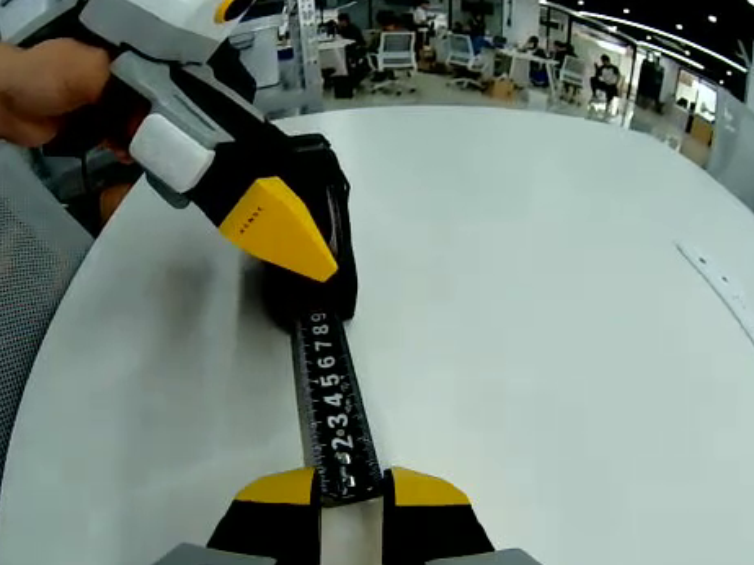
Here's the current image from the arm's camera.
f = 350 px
Set the gripper width for the tape measure: how wide is it?
0.025 m
